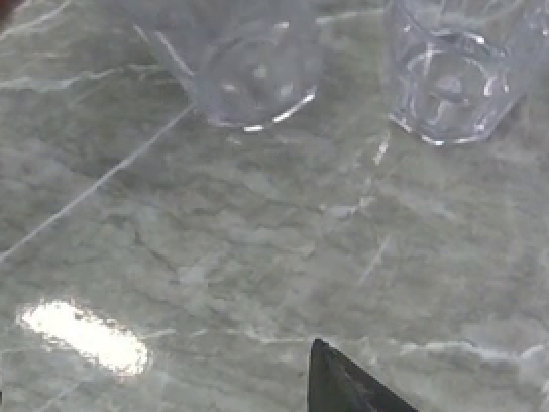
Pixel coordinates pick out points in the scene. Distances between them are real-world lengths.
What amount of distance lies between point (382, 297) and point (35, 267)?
0.167m

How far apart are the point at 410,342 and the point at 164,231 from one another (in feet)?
0.416

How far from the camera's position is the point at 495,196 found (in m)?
0.396

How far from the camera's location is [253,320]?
36.9 centimetres

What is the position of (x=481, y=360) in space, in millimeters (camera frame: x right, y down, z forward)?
(92, 70, 364)

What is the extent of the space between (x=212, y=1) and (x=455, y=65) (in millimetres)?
132

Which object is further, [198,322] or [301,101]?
[301,101]

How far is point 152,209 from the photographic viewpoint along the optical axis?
0.390 meters

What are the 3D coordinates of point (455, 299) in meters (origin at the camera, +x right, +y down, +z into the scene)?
(0.082, 0.044, 0.375)

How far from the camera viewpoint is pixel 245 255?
38.2 centimetres

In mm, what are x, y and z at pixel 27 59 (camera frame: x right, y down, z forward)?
(-134, -79, 424)

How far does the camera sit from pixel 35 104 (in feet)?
1.355

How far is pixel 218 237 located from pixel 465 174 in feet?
0.404

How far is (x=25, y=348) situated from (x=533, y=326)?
0.768 ft

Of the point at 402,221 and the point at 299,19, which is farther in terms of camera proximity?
the point at 299,19

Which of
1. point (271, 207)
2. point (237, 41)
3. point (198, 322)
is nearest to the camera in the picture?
point (198, 322)

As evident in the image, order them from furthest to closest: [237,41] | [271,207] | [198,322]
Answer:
[237,41]
[271,207]
[198,322]

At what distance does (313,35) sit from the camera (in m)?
0.431

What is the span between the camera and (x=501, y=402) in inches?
14.04

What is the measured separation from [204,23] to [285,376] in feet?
0.637

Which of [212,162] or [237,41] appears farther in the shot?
[237,41]

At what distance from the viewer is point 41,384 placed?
0.355 metres

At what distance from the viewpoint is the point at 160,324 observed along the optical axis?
36.7 cm
